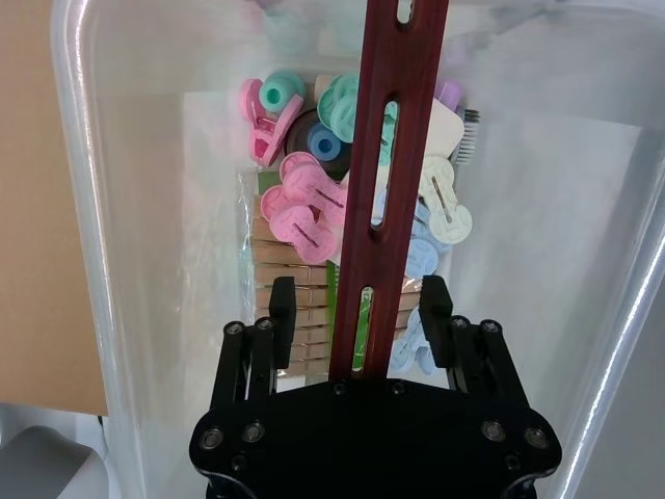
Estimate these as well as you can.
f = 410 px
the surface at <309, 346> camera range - 11.3 inches
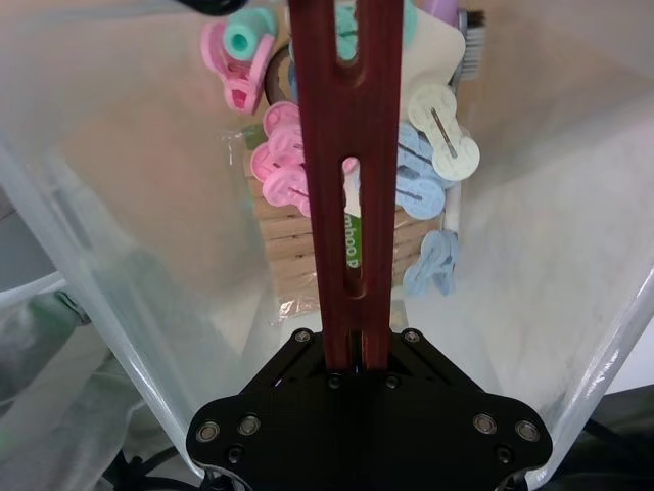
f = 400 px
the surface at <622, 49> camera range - 12.0 inches
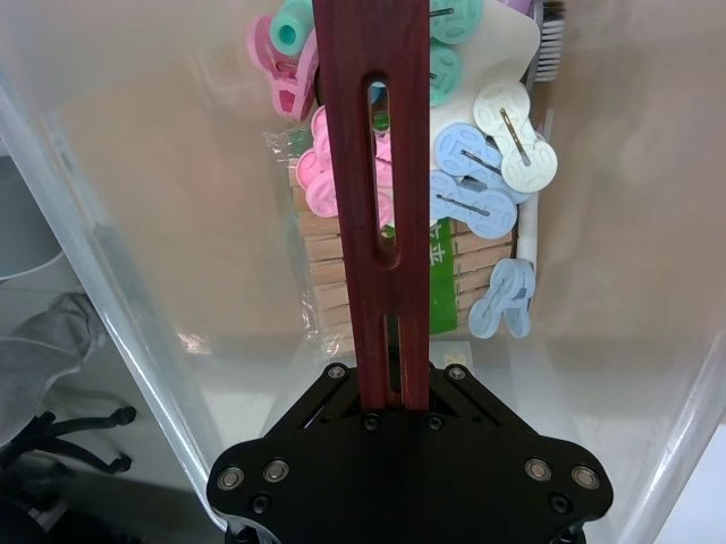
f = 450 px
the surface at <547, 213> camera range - 10.2 inches
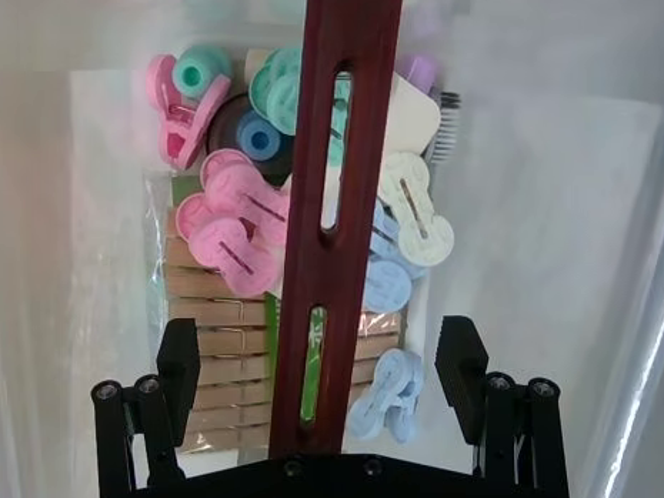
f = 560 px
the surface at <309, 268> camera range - 4.9 inches
